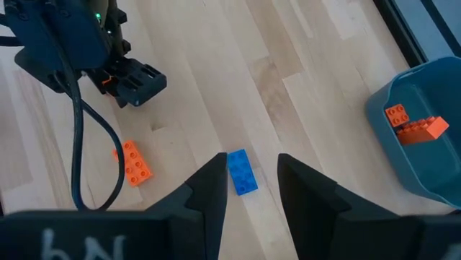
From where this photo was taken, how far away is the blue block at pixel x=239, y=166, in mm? 357 mm
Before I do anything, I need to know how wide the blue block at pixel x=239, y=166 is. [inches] 1.3 in
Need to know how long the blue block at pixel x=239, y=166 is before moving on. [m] 0.064 m
